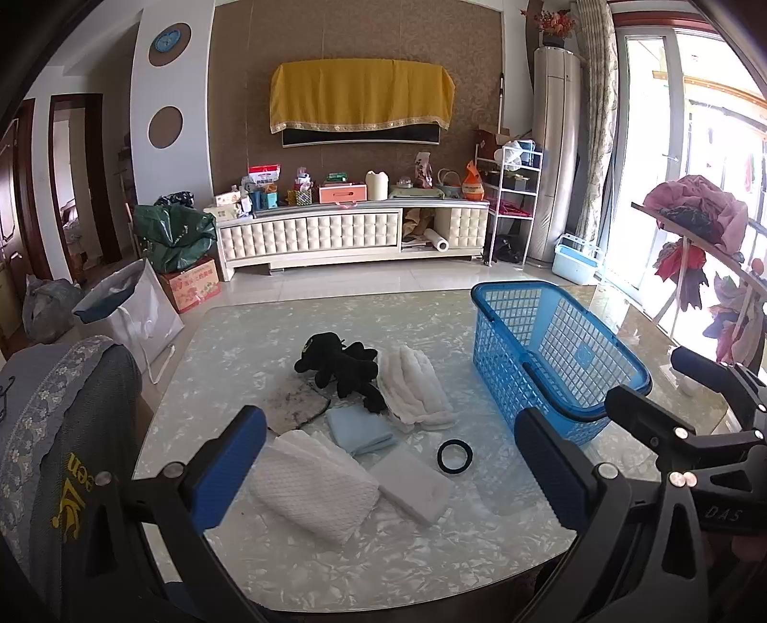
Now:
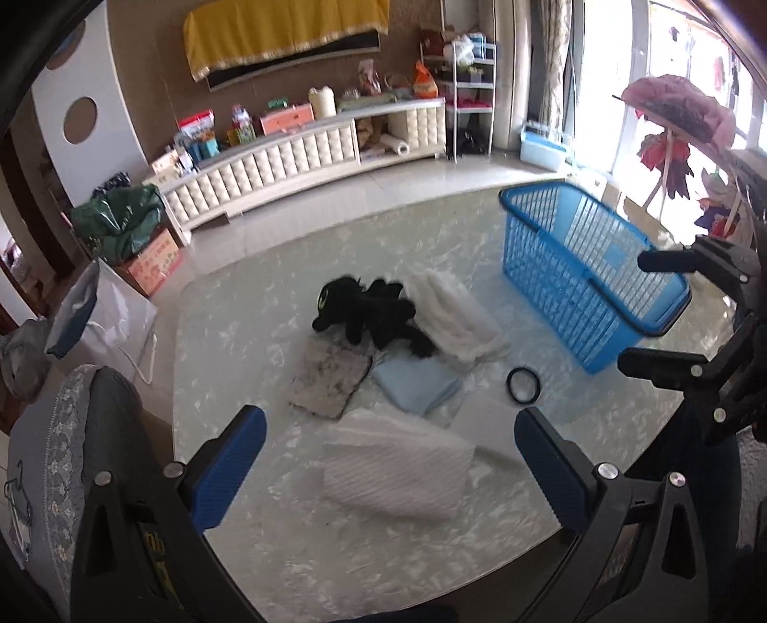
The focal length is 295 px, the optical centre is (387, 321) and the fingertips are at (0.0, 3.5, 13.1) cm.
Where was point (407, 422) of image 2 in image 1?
[332, 451]
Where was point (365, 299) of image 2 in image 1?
[340, 355]
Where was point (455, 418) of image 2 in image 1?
[377, 463]
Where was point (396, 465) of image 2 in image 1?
[310, 480]
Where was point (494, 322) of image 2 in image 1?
[446, 399]
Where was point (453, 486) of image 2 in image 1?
[348, 512]
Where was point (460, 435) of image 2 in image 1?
[374, 476]
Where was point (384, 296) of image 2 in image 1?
[358, 358]
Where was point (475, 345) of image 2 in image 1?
[420, 413]
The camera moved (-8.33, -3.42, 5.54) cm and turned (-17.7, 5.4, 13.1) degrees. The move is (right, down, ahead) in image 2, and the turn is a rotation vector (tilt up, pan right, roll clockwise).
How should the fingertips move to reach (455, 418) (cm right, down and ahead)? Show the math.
Same point in image 1: (377, 463)
Lens distortion: small
With the camera's turn undone = (377, 463) rotated by (17.7, -5.4, -13.1) degrees = (371, 365)
Shift in x = 371 − 455 = -84 px
Pixels from centre = 371 − 387 = -16 px
Depth = (focal length × move right − pixels from centre × move ahead) / shift = (295 × (-8.33) − (-16) × 5.54) / (-84) = (-2457.35 − (-88.64)) / (-84) = -2368.71 / (-84) = 28.2 cm
Right of the camera ≈ 6.8 cm
Down from the camera ≈ 9.8 cm
Offset = (right, down, depth) − fingertips = (6.8, 9.8, 28.2) − (0.0, 3.5, 13.1) = (6.8, 6.3, 15.1) cm
Would closing now pinch that exact spot? no
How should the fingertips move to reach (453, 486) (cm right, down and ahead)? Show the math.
Same point in image 1: (348, 512)
Lens distortion: too large to triangulate
Depth by eye ≈ 22.1 cm
Right of the camera ≈ 5.6 cm
Down from the camera ≈ 14.3 cm
Offset = (right, down, depth) − fingertips = (5.6, 14.3, 22.1) − (0.0, 3.5, 13.1) = (5.6, 10.8, 9.0) cm
Would closing now pinch that exact spot? no
